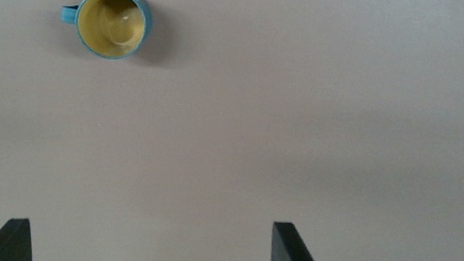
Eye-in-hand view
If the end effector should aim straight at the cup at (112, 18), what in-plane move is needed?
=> Left: 8.2cm, then up: 9.9cm
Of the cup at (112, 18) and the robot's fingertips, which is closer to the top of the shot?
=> The cup at (112, 18)
